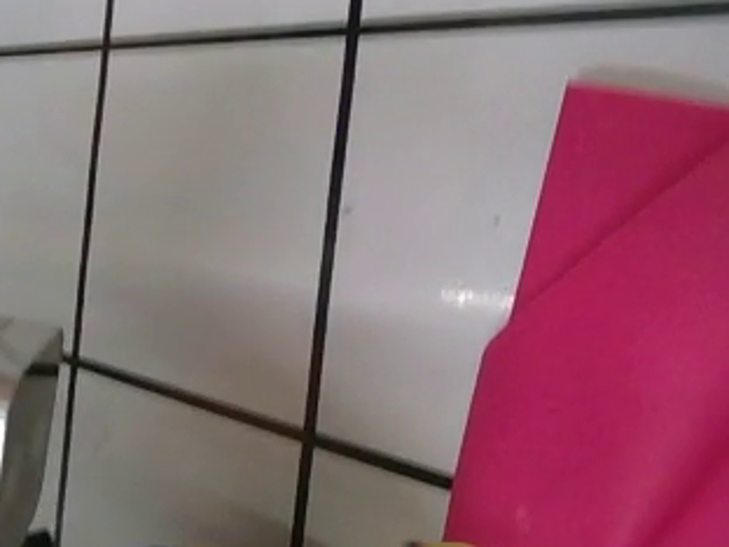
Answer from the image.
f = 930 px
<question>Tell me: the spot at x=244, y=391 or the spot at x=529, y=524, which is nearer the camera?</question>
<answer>the spot at x=529, y=524</answer>
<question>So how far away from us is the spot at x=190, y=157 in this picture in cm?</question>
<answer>approximately 25.6 centimeters</answer>
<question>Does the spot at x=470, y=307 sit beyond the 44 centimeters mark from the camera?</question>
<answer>no</answer>
